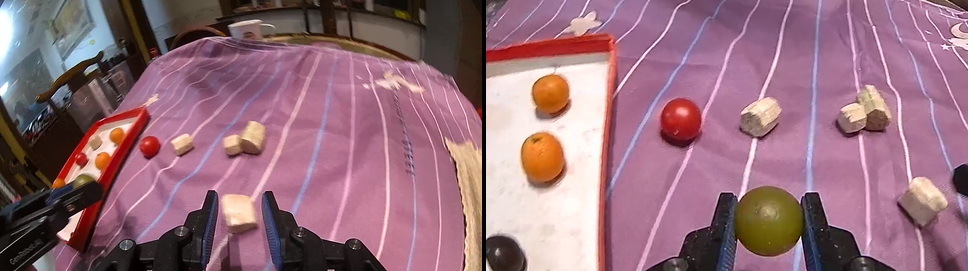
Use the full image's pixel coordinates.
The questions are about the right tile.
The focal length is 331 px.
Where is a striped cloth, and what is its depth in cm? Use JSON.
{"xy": [771, 24], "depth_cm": 39.1}
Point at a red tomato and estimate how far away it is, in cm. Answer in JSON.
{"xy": [680, 121], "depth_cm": 22.6}
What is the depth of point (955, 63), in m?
0.396
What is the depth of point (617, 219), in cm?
18.2
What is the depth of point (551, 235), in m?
0.162
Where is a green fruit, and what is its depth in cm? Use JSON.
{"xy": [769, 220], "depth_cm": 11.0}
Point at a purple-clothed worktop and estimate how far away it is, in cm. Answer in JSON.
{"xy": [825, 35], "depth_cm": 39.2}
